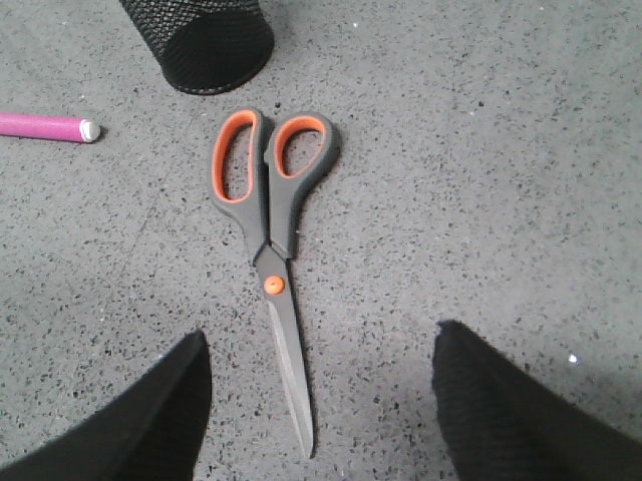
(1) I need to know: is the spot at pixel 119,73 nearer the camera than the spot at pixel 468,309 is? Answer yes or no.
Solution: No.
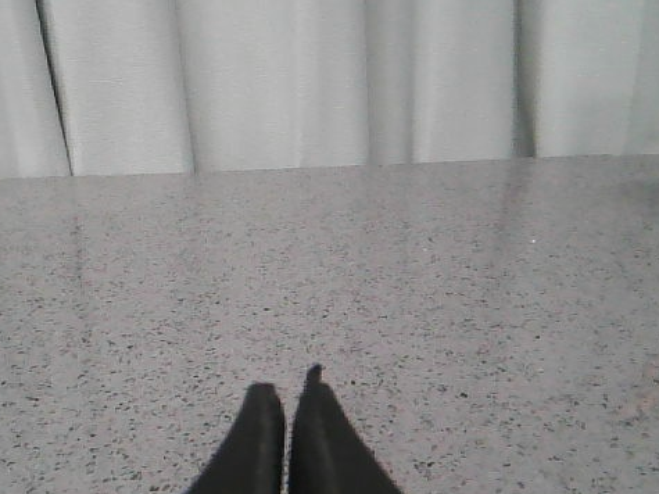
(2) I need to know: is the spot at pixel 401,93 nearer the camera than the spot at pixel 78,376 is? Answer yes or no.
Solution: No.
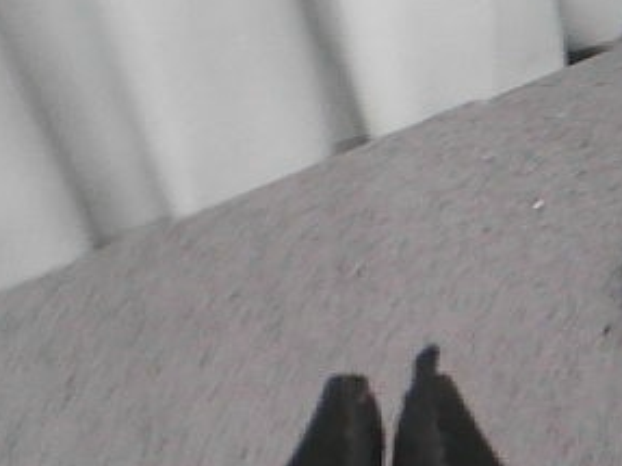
(3) I need to know: is the spot at pixel 419,111 nearer the camera than the spot at pixel 217,419 is? Answer yes or no.
Solution: No.
